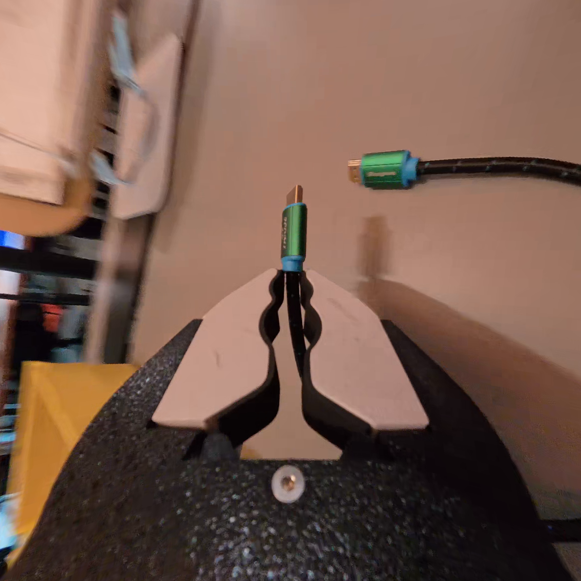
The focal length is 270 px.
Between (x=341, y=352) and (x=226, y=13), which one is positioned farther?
(x=226, y=13)

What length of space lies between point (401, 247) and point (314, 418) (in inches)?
4.87

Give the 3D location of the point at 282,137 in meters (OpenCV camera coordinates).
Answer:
(-0.007, -0.128, 0.232)

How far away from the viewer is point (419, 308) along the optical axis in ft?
0.504

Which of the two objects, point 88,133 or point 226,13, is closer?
point 88,133

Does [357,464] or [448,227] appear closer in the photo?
[357,464]

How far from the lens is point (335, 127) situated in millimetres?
199

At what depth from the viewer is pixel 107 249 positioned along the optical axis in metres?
0.466

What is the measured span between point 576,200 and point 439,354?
8.9 centimetres

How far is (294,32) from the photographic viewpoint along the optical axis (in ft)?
0.761

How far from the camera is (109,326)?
43.9 cm

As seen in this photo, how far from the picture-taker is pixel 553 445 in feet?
0.377

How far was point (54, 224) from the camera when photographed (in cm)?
26.2

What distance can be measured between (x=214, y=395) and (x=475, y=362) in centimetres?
13.0

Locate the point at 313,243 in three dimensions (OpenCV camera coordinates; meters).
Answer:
(0.017, -0.035, 0.203)

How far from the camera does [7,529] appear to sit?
147.42 inches

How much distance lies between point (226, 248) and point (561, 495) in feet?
0.874
